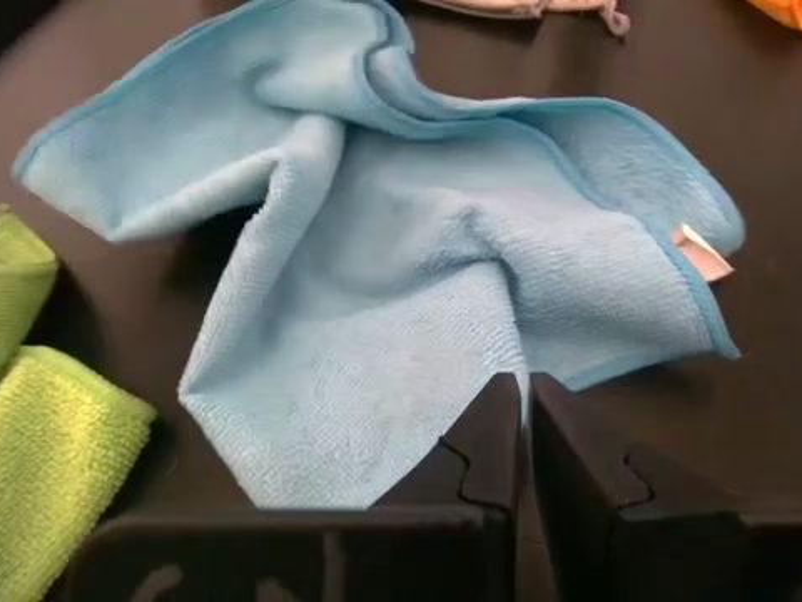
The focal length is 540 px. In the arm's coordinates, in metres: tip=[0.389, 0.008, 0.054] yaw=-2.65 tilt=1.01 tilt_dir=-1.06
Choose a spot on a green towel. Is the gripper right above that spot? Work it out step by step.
Green towel: pixel (2, 435)
Going straight down, the gripper lands at: (517, 494)
Gap right in the image ≈ -0.146 m
Gap up in the image ≈ 0.013 m
Image right, in the arm's axes = (cos(yaw), sin(yaw)) = (cos(-2.65), sin(-2.65)) = (-0.882, -0.472)
Image up, in the arm's axes = (-sin(yaw), cos(yaw)) = (0.472, -0.882)
Move = gap right * image right + gap up * image up = -0.146 * (-0.882, -0.472) + 0.013 * (0.472, -0.882) = (0.135, 0.057) m
Goal = tip + move = (0.389, 0.008) + (0.135, 0.057) = (0.524, 0.065) m
Distance to move = sqrt(0.135^2 + 0.057^2) = 0.147 m
Lined up (within 0.02 m)? 0.147 >= 0.02, so no
